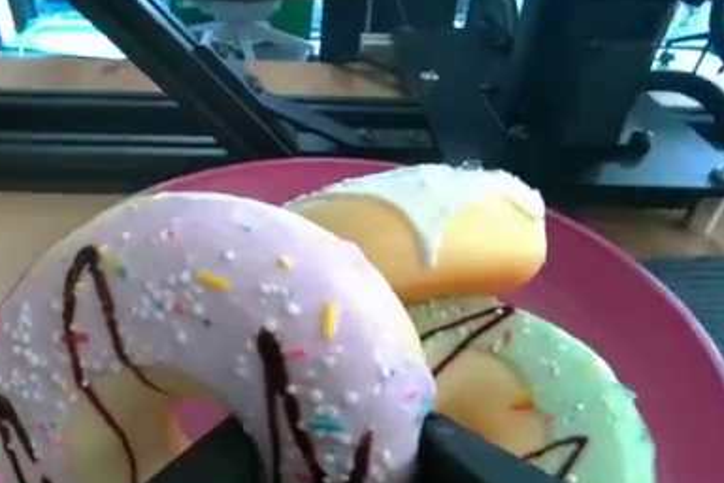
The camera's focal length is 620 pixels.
Would a person carrying the pink plate near [698, 425] over to the pink donut near [208, 376] have to move it toward the right or the left side of the photo?
Answer: left
To reach the pink plate near [698, 425], which is stationary, would the pink donut near [208, 376] move closer to the camera or farther from the camera?
Answer: farther
